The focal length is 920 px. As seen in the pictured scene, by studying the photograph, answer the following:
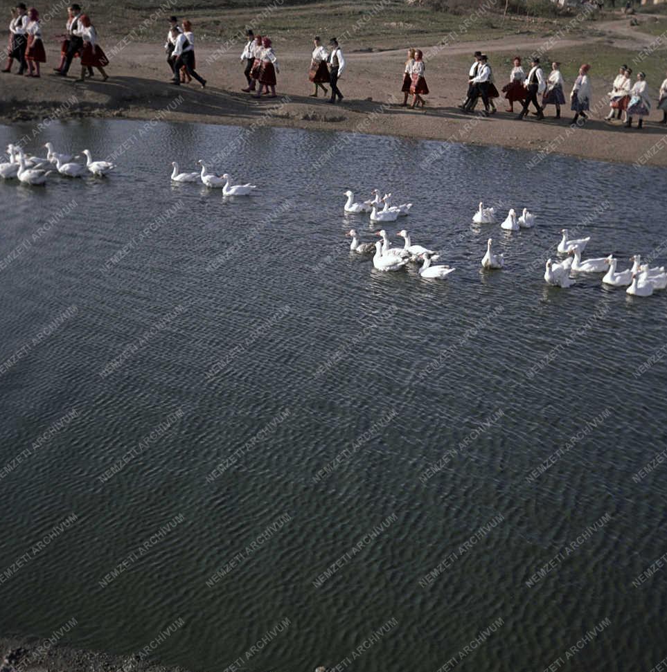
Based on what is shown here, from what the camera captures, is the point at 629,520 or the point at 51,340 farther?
the point at 51,340

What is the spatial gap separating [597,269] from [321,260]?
4.92 m

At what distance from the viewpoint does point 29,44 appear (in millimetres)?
26624

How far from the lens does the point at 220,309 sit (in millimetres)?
14116

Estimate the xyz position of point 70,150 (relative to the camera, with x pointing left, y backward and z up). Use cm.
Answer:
(654, -2277, 462)

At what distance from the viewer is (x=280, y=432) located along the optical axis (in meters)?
10.8

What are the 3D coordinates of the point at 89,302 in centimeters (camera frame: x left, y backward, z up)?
(377, -1412, 51)

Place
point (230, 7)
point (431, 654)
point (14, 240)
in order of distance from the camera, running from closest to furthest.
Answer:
point (431, 654), point (14, 240), point (230, 7)

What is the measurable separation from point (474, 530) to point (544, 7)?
5527 centimetres

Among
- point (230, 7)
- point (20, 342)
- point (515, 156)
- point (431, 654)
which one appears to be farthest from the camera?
point (230, 7)

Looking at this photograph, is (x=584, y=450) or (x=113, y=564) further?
(x=584, y=450)

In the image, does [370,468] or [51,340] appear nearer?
[370,468]

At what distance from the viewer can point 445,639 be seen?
789 centimetres

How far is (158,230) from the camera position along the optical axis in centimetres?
1754

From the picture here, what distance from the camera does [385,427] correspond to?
11.0 m

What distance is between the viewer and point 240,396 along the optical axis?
456 inches

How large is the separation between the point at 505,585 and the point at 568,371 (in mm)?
4849

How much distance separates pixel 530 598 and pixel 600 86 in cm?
2819

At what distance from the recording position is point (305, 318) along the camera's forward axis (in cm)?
1393

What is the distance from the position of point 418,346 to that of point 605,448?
3.27 metres

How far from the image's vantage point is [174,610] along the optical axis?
8051 mm

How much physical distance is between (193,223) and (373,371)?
7150mm

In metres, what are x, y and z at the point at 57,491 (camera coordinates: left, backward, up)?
(2.89, -9.61, -1.63)
